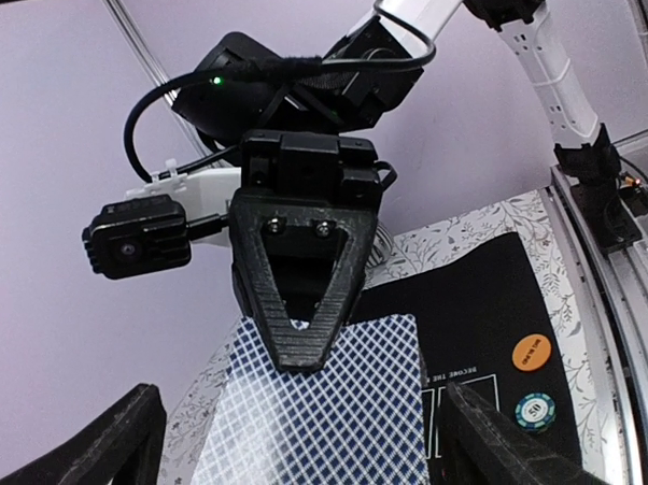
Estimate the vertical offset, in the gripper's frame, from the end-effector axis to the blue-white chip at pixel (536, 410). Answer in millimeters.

down by 194 mm

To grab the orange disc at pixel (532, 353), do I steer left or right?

right

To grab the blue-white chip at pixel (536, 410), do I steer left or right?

right

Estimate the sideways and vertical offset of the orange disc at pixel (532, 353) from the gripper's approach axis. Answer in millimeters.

right by 263 mm, down by 196 mm

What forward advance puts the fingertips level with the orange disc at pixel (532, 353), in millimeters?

approximately 184 mm

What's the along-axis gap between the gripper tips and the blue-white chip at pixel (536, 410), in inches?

approximately 4.2 in

